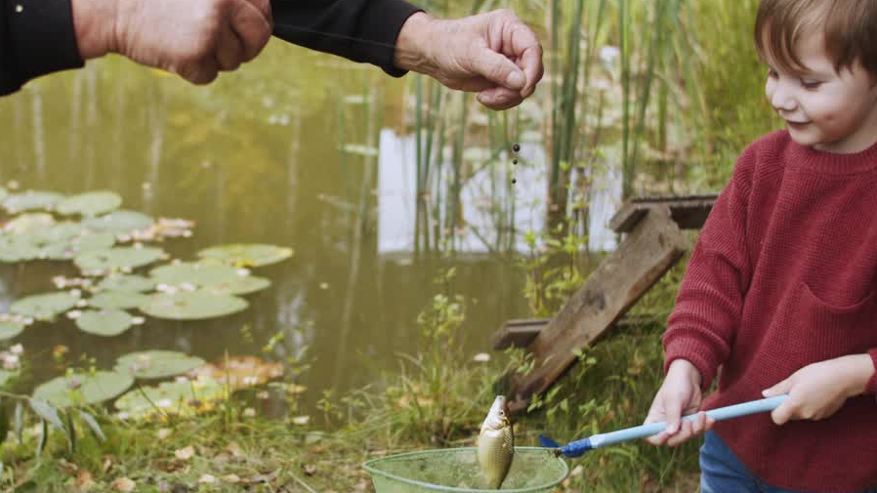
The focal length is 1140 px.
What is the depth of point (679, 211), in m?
2.551
